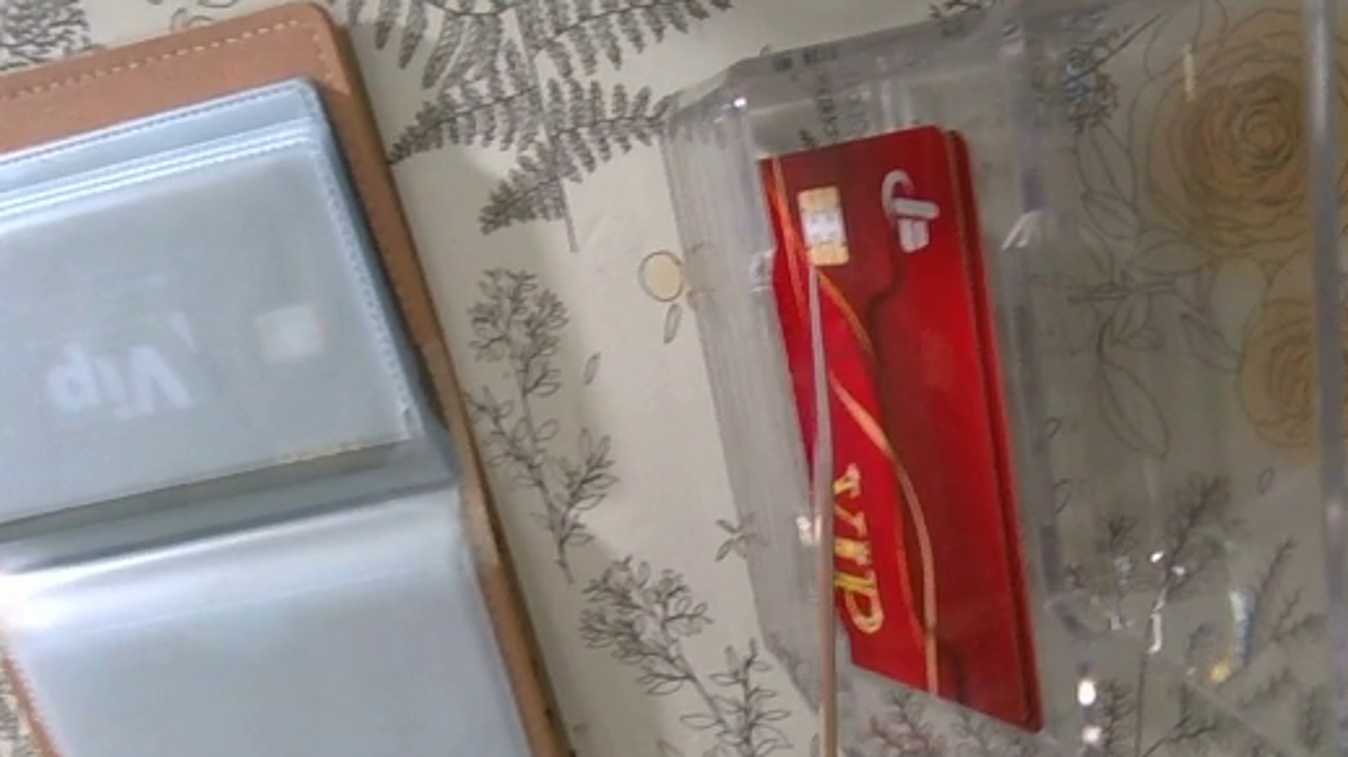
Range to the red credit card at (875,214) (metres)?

0.134

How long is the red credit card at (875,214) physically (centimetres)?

8.3

